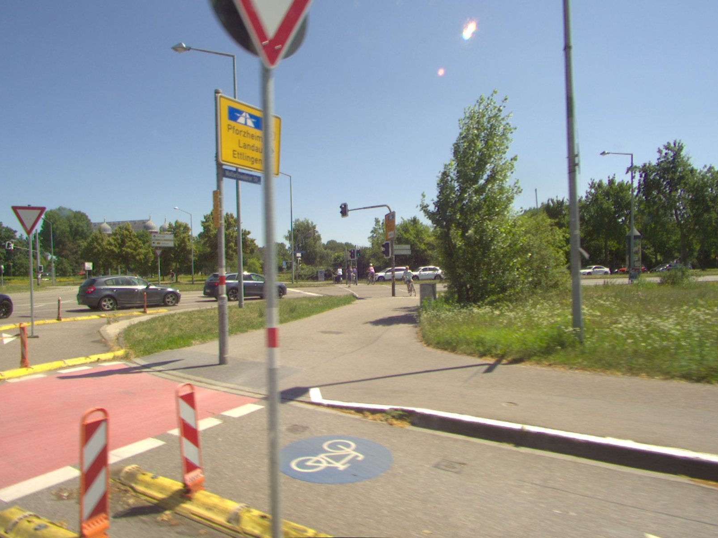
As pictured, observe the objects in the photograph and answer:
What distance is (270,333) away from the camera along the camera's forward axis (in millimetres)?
10820

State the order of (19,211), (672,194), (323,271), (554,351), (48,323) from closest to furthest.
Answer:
1. (554,351)
2. (19,211)
3. (48,323)
4. (672,194)
5. (323,271)

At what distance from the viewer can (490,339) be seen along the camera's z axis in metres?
7.60

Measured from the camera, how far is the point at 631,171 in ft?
120

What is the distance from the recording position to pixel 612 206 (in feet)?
204

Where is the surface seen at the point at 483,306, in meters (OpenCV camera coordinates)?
(3.52, 1.04, 12.75)

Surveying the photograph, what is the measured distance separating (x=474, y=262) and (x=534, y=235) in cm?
346

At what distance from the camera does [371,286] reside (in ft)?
121

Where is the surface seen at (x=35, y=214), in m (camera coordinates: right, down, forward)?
(-8.26, -1.35, 10.88)

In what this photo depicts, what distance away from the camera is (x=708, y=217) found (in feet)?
109

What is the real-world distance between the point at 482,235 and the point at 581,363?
255 inches

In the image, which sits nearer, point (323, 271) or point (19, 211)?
point (19, 211)

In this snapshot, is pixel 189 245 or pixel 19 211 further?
pixel 189 245

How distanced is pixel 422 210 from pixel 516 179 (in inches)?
106

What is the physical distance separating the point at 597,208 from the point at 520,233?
58948mm

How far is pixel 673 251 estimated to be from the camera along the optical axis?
79.5 meters

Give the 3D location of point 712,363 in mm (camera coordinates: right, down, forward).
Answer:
(4445, 1144, 5757)

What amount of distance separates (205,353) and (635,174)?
38571 millimetres

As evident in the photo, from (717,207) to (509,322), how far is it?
33.6 meters

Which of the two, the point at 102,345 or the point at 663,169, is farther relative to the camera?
the point at 663,169

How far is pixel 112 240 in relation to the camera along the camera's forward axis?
65683 mm

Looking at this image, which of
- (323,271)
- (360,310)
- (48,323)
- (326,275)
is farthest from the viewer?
(326,275)

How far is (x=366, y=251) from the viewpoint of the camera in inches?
2390
